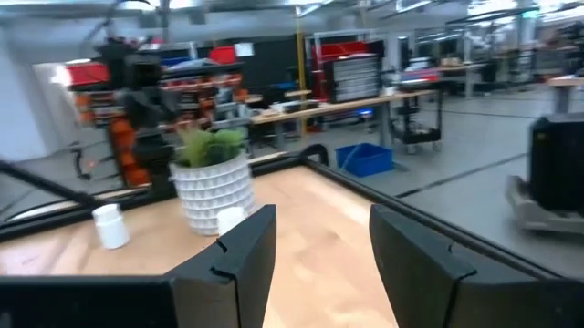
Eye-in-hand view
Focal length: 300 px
**Tell me if the point at (423, 258) is nearer to the camera than 0.13 feet. Return a boolean.**
False

**When you look at this photo, can you tell me which of the two, the point at (396, 166) or the point at (35, 161), is positioned farther away from the camera that took it?**
The point at (35, 161), it's more distant.

**The point at (440, 121) is how far from the camera?**
That's 10.6 feet.

**If I'm looking through this camera, how far away is the point at (564, 46)?**
14.0 feet.

**I want the one farther from the camera, the point at (199, 261) or the point at (505, 202).**
Looks like the point at (505, 202).

**Roughly how far is the point at (35, 161) from the point at (199, 261) in the actual scene?**
Roughly 19.3 feet in a straight line.

